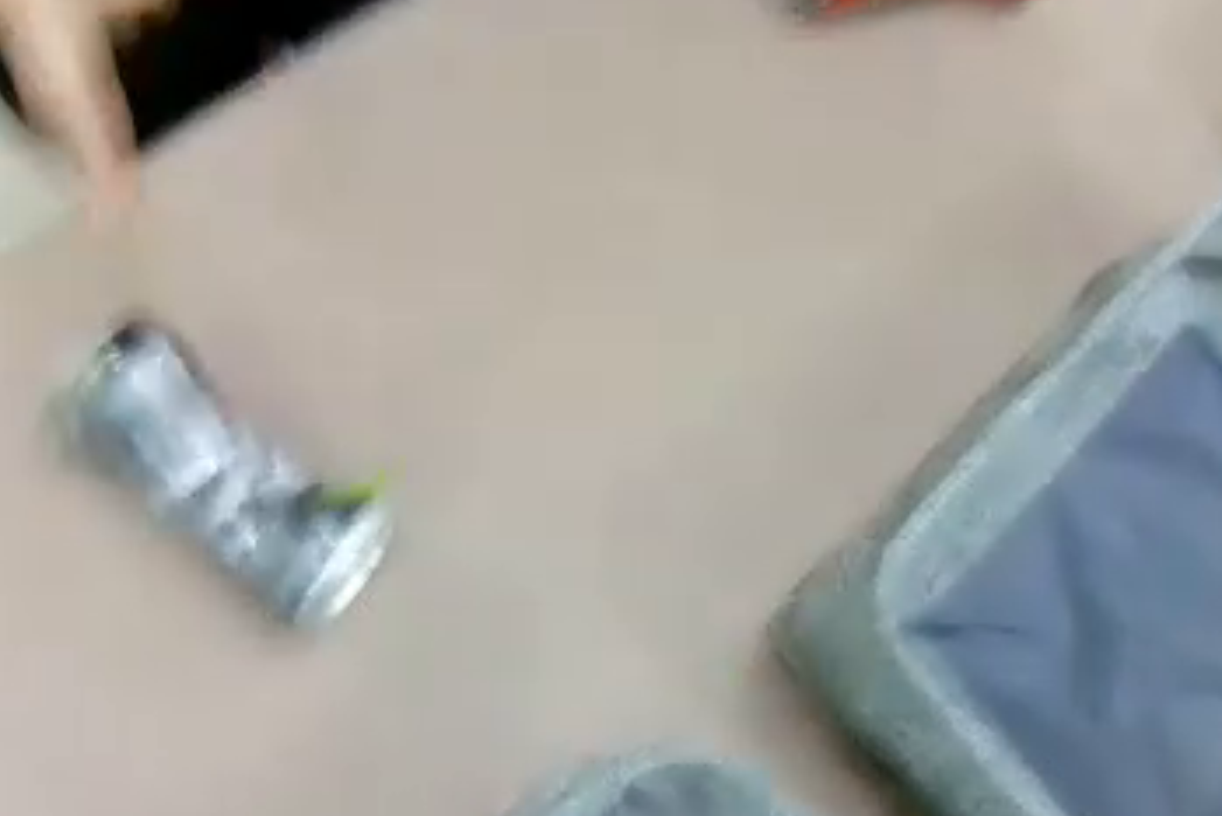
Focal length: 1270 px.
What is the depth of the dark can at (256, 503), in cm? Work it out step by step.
True size ≈ 11.2 cm
Endpoints: (89, 368), (361, 588)
Size in the image = √((361 − 89)² + (588 − 368)²) = 350 px
Distance from the camera = focal length × true size / size in the image = 1270 × 11.2 / 350 = 40.6 cm
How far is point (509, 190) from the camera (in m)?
0.47
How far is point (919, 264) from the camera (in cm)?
48.9
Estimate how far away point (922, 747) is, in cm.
37.3
